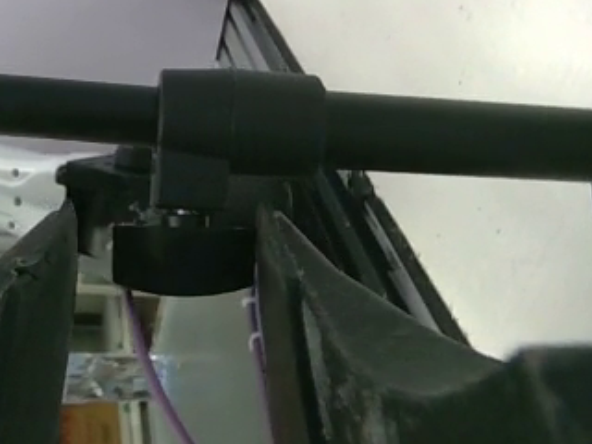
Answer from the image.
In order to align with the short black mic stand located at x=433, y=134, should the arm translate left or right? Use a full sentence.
Horizontally, the short black mic stand located at x=433, y=134 is offset from the gripper to the right.
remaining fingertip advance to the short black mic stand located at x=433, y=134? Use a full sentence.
Ignoring sideways offset, the short black mic stand located at x=433, y=134 is ahead of the fingertips along the gripper's axis by 0.3 in.
